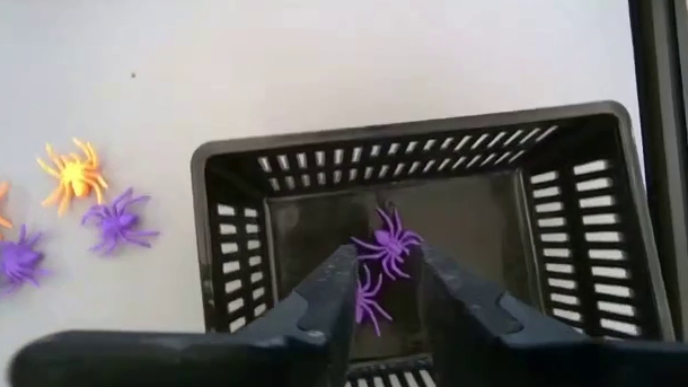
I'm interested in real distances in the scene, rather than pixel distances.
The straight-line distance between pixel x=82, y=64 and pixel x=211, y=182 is 11.4 centimetres.
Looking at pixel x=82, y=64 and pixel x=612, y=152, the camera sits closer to pixel x=612, y=152.
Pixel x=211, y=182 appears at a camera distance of 12.4 centimetres.
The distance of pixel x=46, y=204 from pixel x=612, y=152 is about 24.3 centimetres.
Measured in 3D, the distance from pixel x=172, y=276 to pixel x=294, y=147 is 9.5 centimetres.
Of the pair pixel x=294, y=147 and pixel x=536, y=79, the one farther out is pixel x=536, y=79.
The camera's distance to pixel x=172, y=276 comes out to 16.8 centimetres.
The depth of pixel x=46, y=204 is 16.8 centimetres.
